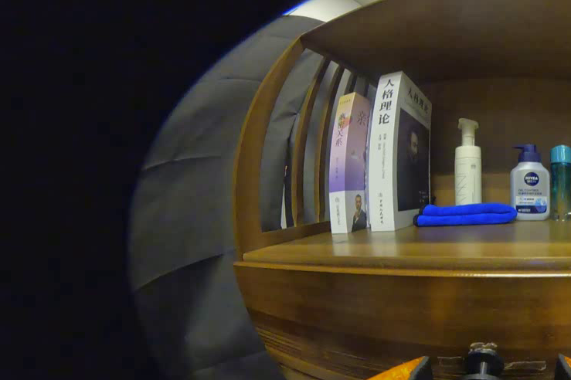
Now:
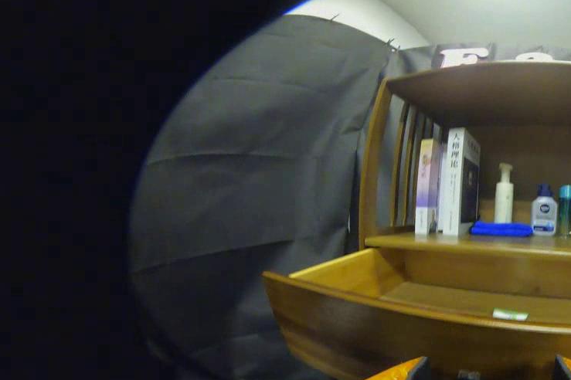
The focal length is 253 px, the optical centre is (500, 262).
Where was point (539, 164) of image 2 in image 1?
[516, 125]
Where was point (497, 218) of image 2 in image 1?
[460, 198]
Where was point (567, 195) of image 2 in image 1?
[562, 158]
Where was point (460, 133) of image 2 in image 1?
[396, 78]
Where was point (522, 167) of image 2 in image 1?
[492, 130]
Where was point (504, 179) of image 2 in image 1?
[466, 141]
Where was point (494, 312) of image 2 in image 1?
hidden
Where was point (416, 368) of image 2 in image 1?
on the gripper
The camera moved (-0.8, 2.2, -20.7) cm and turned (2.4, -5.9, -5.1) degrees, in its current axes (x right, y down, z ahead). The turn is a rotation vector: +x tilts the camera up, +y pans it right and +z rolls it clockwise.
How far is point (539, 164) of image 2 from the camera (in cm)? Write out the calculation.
In image 1: (516, 125)
Lens distortion: too large to triangulate
Estimated depth ≈ 62.8 cm
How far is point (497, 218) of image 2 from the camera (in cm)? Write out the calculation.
In image 1: (460, 198)
Lens distortion: too large to triangulate
Estimated depth ≈ 58.5 cm
